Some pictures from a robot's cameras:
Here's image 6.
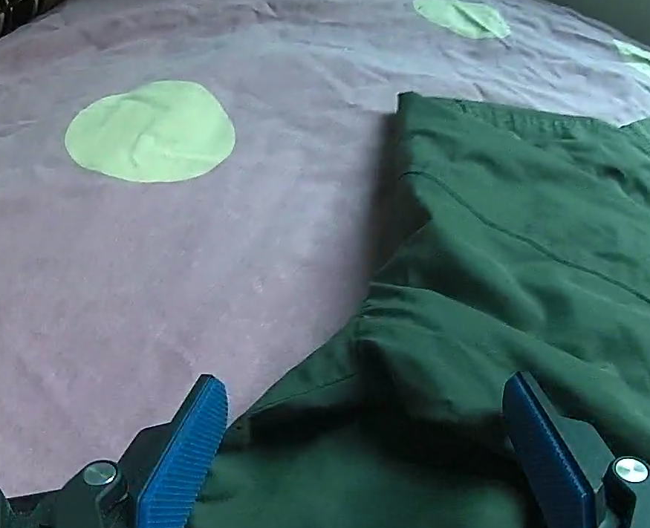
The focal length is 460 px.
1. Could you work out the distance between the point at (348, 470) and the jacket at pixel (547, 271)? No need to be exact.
11 cm
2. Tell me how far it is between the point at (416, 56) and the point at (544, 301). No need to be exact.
26 cm
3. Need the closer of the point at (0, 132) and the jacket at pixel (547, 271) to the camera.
the jacket at pixel (547, 271)
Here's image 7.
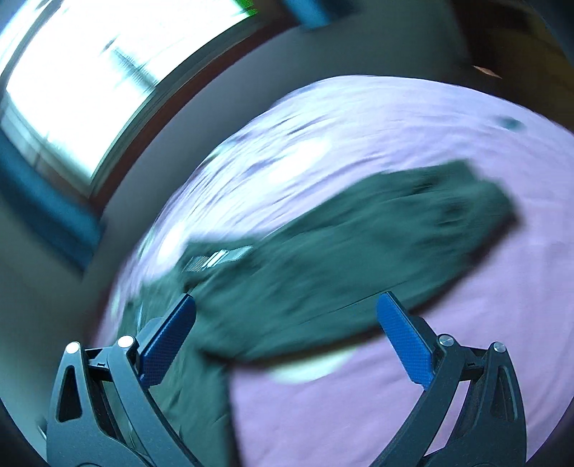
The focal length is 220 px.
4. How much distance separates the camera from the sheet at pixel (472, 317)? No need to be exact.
11 cm
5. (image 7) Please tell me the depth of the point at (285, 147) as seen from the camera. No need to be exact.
42 cm
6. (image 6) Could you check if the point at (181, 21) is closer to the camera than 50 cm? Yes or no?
yes
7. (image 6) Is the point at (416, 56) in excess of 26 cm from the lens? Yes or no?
yes
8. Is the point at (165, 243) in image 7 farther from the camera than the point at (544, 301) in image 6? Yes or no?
yes
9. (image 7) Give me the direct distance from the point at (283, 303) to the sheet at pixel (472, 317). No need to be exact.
17 cm
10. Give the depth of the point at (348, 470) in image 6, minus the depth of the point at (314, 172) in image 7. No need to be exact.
-19 cm
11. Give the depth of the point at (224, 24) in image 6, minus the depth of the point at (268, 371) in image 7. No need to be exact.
16 cm
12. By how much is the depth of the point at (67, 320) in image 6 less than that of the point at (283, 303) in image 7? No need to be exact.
5 cm
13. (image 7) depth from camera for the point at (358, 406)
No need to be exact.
11 cm
